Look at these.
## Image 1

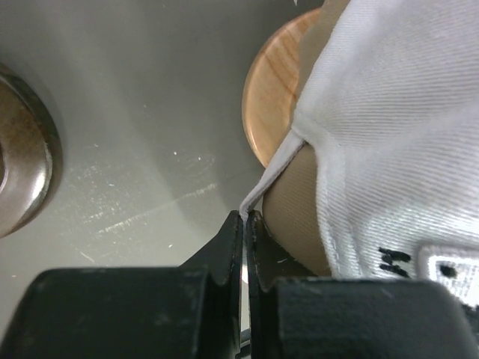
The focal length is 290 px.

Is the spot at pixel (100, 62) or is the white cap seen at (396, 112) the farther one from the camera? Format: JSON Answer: {"answer": "spot at pixel (100, 62)"}
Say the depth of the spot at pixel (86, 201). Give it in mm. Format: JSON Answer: {"answer_mm": 253}
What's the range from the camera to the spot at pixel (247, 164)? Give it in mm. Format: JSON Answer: {"answer_mm": 268}
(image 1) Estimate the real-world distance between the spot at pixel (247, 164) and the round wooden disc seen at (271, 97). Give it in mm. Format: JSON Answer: {"answer_mm": 64}
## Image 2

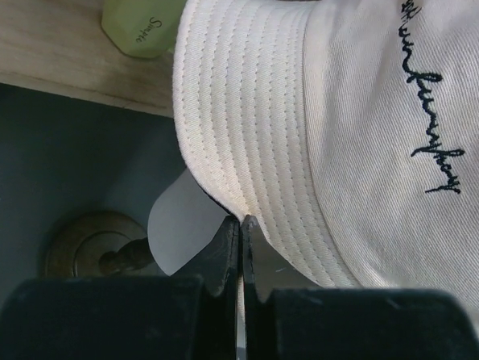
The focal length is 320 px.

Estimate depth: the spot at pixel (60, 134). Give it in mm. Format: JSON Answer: {"answer_mm": 463}
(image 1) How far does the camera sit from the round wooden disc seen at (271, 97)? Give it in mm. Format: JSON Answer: {"answer_mm": 236}
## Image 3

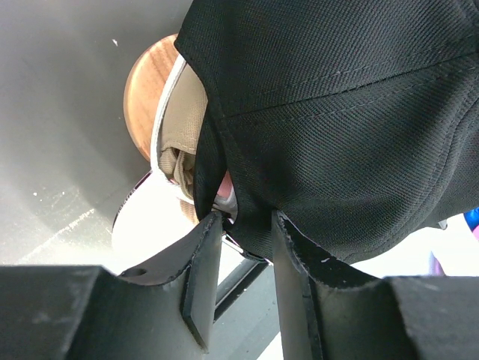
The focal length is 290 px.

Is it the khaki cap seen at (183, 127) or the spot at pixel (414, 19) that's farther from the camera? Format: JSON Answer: {"answer": "khaki cap seen at (183, 127)"}
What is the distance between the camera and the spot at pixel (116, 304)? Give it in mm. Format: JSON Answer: {"answer_mm": 37}
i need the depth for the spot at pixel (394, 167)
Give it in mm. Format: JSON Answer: {"answer_mm": 129}
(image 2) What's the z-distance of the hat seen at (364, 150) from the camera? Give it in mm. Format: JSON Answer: {"answer_mm": 129}
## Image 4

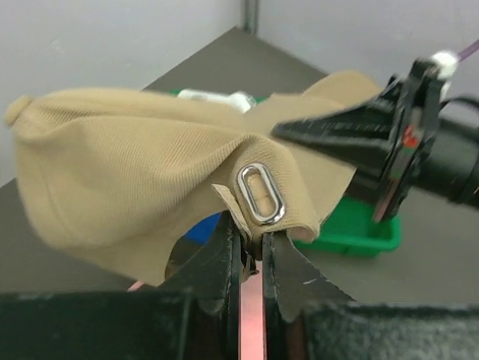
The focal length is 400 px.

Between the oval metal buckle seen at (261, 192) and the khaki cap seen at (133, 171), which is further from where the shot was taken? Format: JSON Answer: {"answer": "khaki cap"}
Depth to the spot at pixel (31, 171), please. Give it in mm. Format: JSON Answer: {"answer_mm": 177}
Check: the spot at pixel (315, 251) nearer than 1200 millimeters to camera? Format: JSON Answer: {"answer": true}
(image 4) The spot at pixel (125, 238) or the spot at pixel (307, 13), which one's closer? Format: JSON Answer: {"answer": "spot at pixel (125, 238)"}
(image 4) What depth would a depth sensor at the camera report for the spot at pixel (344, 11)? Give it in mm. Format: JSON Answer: {"answer_mm": 726}
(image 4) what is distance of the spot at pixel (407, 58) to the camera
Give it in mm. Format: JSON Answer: {"answer_mm": 697}
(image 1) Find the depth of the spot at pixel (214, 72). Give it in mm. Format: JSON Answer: {"answer_mm": 234}
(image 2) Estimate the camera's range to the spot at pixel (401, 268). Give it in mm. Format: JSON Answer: {"answer_mm": 124}
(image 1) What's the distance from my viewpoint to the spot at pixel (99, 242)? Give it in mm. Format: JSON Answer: {"answer_mm": 268}
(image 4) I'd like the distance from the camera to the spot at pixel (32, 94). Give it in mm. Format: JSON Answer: {"answer_mm": 593}
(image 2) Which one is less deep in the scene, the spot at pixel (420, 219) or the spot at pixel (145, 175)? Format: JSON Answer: {"answer": "spot at pixel (420, 219)"}
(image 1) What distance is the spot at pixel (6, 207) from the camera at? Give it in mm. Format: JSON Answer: {"answer_mm": 221}
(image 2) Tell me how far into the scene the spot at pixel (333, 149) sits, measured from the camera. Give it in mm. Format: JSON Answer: {"answer_mm": 137}
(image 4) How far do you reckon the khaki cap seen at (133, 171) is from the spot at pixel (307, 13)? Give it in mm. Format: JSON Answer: {"answer_mm": 737}
